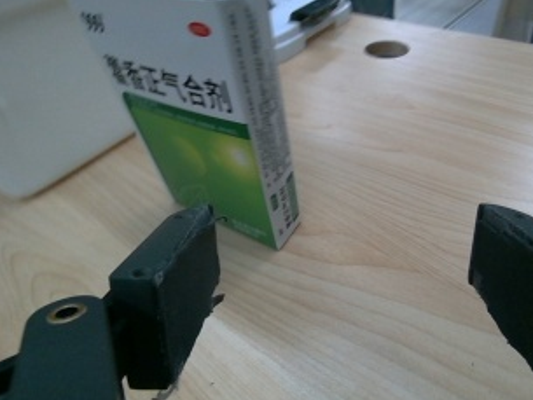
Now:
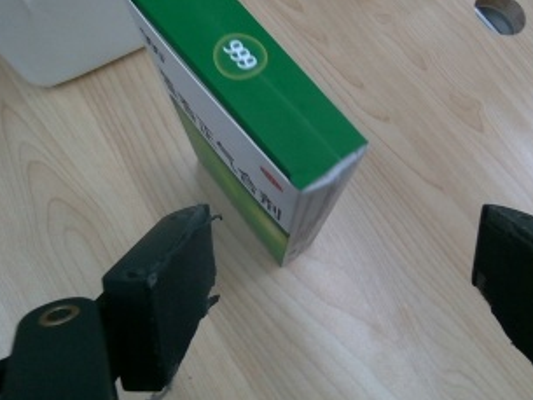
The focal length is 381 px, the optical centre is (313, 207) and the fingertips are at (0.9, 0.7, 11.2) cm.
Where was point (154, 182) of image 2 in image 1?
[134, 229]
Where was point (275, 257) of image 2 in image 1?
[269, 245]
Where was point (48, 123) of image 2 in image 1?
[28, 221]
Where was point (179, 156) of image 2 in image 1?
[154, 205]
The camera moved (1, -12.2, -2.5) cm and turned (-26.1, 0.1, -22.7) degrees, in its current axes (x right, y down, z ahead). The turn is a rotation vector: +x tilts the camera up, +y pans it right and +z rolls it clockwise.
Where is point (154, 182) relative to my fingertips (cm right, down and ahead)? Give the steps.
In image 1: (134, 229)
Lens distortion: small
Corrected for the turn = (134, 229) rotated by (26.1, -0.1, 22.7) degrees = (153, -33)
Parallax in y = -33 - 182 = -215 px
Pixels from centre = -33 - 207 = -240 px
Depth = (focal length * move down - pixels from centre * move ahead) / parallax = (381 * (-12.2) - (-240) * (-2.5)) / (-215) = (-4648.2 - 600) / (-215) = -5248.2 / (-215) = 24.4 cm
Right of the camera = (x - centre x) * depth / focal length = (154 - 313) * 24.4 / 381 = -10.2 cm
Down from the camera = (y - centre y) * depth / focal length = (182 - 207) * 24.4 / 381 = -1.6 cm
Offset = (right, down, depth) - fingertips = (-10.2, -1.6, 24.4) - (0.9, 0.7, 11.2) = (-11.1, -2.3, 13.2) cm
Would the fingertips close on that exact spot? no
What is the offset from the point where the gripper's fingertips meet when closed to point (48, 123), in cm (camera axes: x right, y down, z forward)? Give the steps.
In image 1: (28, 221)
Lens distortion: small
Corrected for the turn = (28, 221) rotated by (26.1, -0.1, 22.7) degrees = (35, -97)
Parallax in y = -97 - 123 = -220 px
Pixels from centre = -97 - 207 = -304 px
Depth = (focal length * move down - pixels from centre * move ahead) / parallax = (381 * (-12.2) - (-304) * (-2.5)) / (-220) = (-4648.2 - 760) / (-220) = -5408.2 / (-220) = 24.6 cm
Right of the camera ~ -17.3 cm
Down from the camera ~ -5.5 cm
Offset = (right, down, depth) - fingertips = (-17.3, -5.5, 24.6) - (0.9, 0.7, 11.2) = (-18.2, -6.2, 13.4) cm
Would the fingertips close on that exact spot? no
